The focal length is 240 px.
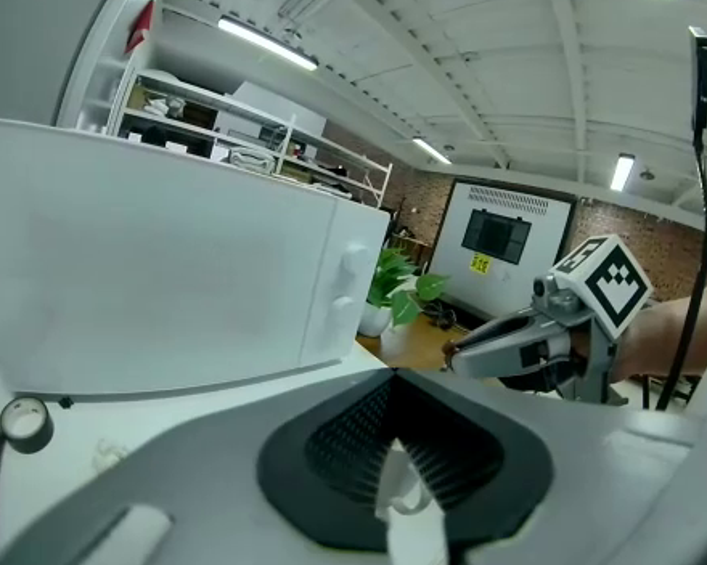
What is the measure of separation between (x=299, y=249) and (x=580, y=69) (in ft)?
8.69

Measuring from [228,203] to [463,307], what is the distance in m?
0.76

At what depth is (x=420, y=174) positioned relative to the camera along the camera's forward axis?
464.3cm

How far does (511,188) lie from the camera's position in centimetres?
62.4

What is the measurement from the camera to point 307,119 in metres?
3.92

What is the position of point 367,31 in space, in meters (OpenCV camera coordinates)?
(0.055, -2.661, 1.803)

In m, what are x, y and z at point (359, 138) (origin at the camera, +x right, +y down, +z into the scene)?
(0.057, -2.891, 4.390)

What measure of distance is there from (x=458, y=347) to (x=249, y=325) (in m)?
0.23

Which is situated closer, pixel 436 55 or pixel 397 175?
pixel 436 55

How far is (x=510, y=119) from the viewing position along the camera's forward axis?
2530 mm

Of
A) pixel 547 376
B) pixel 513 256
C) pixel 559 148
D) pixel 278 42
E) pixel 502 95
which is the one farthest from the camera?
pixel 559 148

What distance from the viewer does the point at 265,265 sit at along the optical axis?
0.26 metres

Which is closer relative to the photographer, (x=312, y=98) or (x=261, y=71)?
(x=261, y=71)

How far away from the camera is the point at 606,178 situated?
257.6 cm

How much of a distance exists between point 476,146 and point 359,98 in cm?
236.2

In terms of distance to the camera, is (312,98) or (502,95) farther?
(312,98)

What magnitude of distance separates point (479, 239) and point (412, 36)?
254.0 centimetres

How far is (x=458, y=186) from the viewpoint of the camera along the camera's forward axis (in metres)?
0.77

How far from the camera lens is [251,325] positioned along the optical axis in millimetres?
271

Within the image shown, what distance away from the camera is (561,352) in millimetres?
166

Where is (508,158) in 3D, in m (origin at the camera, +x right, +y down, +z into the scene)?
(2.957, -2.380, 3.719)

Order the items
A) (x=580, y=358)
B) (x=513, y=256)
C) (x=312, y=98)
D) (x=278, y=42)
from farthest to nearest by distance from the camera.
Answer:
(x=312, y=98) > (x=278, y=42) > (x=513, y=256) > (x=580, y=358)

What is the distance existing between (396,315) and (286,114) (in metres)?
4.66
